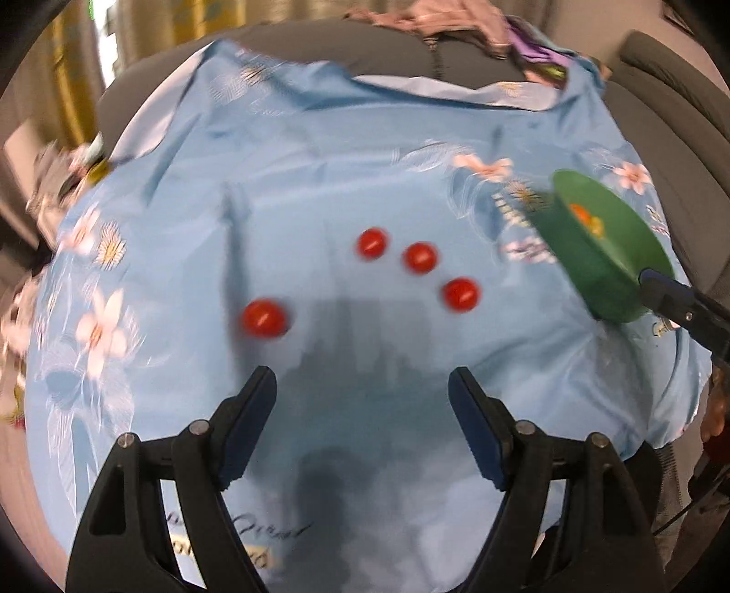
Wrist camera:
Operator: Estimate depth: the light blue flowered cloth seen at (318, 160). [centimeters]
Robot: 27.7cm
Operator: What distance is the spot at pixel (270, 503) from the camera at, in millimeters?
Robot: 125mm
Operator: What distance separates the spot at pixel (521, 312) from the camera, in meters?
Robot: 0.219m
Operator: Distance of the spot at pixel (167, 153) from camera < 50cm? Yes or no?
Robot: Yes
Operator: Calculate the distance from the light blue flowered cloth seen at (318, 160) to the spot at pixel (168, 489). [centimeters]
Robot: 33.2cm
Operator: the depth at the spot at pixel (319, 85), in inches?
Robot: 15.7in
